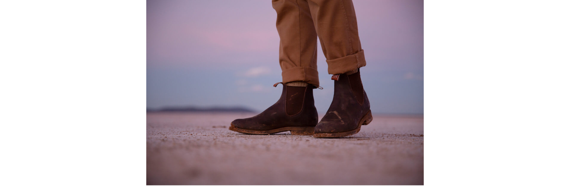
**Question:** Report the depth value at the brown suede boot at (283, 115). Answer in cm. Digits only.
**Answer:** 117.7

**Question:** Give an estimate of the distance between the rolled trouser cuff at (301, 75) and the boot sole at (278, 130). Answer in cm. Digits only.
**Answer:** 20.1

